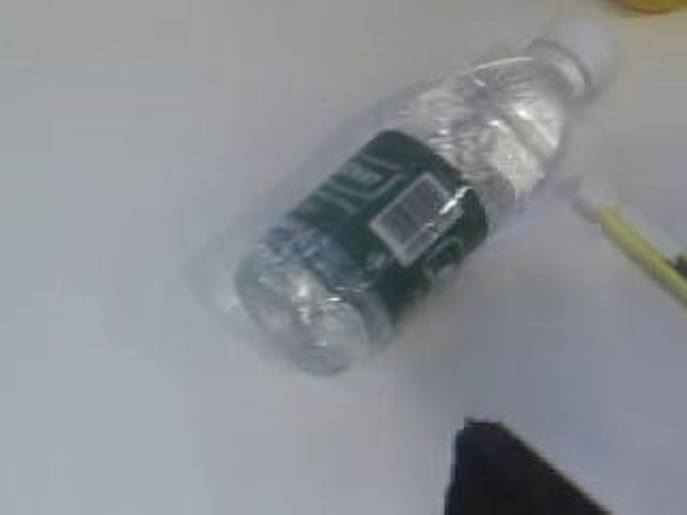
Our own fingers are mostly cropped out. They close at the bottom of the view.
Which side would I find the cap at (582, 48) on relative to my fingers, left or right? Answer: right
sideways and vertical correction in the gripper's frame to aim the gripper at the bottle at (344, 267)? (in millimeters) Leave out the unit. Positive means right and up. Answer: (51, -77)
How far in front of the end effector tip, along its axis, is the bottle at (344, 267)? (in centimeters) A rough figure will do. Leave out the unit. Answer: 24
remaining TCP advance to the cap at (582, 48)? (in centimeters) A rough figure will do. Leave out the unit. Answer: 32
